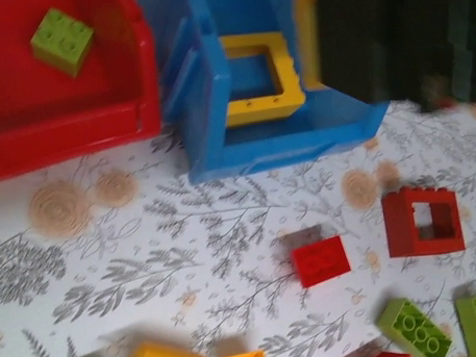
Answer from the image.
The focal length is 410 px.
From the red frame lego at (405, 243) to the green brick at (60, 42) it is 32.1 cm.
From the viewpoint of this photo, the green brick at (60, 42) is 28.2 cm away.
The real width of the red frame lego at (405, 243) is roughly 7.2 cm.
